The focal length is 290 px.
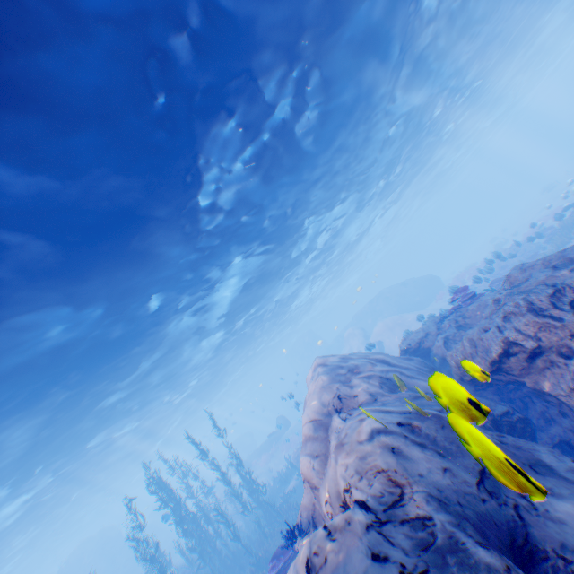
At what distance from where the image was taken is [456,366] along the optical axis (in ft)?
24.1

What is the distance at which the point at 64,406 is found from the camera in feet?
47.7

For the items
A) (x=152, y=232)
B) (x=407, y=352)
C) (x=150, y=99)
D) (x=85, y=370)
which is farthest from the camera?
(x=85, y=370)

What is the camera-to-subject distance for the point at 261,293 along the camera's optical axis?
2406cm

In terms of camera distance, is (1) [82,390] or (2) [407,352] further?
(1) [82,390]

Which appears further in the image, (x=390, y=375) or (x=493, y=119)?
(x=493, y=119)

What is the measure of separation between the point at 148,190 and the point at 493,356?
10160 mm

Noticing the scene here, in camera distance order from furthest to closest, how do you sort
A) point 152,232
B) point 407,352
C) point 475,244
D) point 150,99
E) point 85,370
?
point 475,244 > point 85,370 > point 407,352 > point 152,232 > point 150,99

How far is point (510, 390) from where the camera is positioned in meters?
7.99

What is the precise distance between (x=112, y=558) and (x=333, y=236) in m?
46.5

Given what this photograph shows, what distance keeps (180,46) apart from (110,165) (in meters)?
3.29

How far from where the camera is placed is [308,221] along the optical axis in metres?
20.0

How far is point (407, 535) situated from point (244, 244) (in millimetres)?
13966

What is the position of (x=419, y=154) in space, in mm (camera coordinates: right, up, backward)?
(12712, 12712, -27578)

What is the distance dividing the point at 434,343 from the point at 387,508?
811 cm

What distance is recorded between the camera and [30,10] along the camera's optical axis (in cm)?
466

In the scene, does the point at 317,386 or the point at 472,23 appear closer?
the point at 317,386

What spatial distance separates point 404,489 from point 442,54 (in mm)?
21072

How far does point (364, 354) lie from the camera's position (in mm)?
10133

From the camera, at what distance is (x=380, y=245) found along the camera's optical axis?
5447 cm

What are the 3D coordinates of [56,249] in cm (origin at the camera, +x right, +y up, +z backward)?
(-646, 104, -802)

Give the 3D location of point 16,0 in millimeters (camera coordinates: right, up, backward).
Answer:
(-4240, 4493, -4500)

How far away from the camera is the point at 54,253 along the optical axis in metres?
8.06
